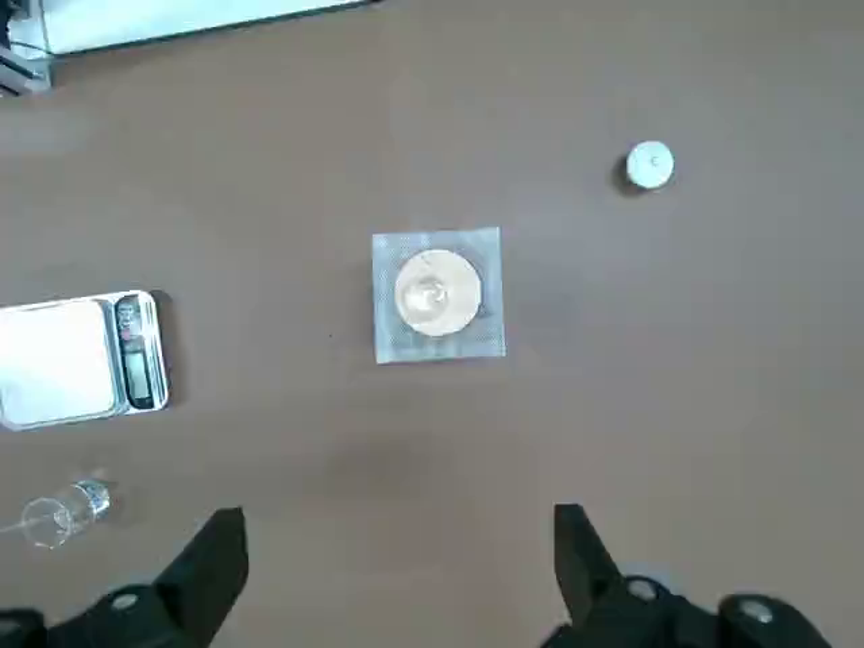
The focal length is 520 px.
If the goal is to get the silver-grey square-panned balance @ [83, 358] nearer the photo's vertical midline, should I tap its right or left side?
left
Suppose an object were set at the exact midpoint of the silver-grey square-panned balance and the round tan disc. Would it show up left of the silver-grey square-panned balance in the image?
no
